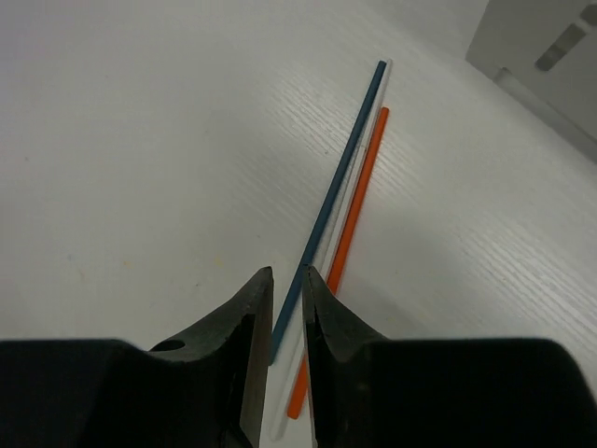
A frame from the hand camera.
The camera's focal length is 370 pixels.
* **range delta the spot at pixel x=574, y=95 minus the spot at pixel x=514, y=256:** -4 centimetres
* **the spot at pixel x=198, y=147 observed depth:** 24 centimetres
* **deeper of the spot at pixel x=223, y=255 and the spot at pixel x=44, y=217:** the spot at pixel x=44, y=217
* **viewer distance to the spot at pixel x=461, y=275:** 19 centimetres
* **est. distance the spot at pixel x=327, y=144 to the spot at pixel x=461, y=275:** 10 centimetres
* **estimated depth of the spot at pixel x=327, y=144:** 21 centimetres
